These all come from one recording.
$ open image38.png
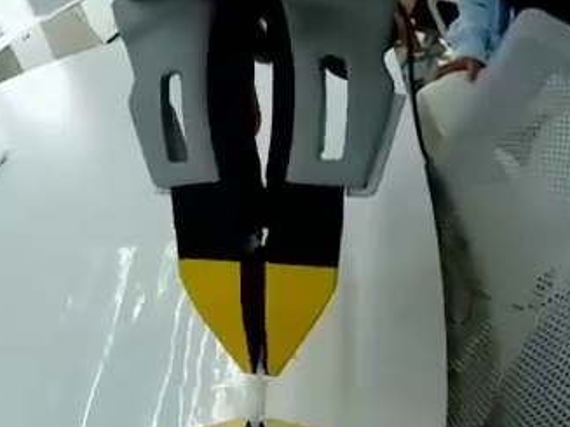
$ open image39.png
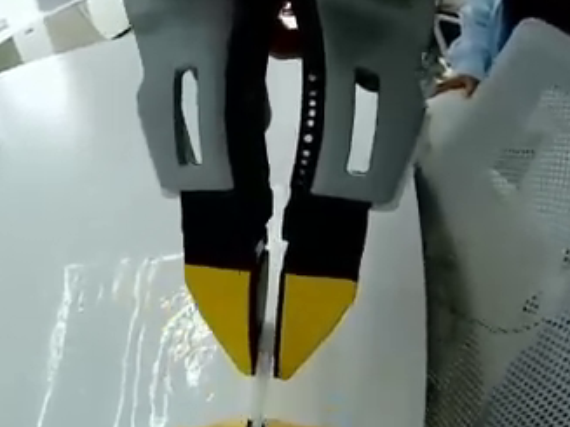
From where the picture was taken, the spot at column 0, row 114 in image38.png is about sixty-four centimetres away.
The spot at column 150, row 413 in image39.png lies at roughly sixteen centimetres from the camera.
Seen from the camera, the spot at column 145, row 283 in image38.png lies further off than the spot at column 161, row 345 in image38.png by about four centimetres.
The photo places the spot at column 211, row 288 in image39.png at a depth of eleven centimetres.
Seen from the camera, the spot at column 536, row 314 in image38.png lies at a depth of sixteen centimetres.
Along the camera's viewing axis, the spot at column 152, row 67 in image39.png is nine centimetres out.
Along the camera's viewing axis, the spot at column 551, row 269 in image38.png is sixteen centimetres out.
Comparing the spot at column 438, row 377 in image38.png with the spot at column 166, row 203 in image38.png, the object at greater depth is the spot at column 166, row 203 in image38.png.
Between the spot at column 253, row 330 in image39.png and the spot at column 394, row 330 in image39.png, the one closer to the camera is the spot at column 253, row 330 in image39.png.
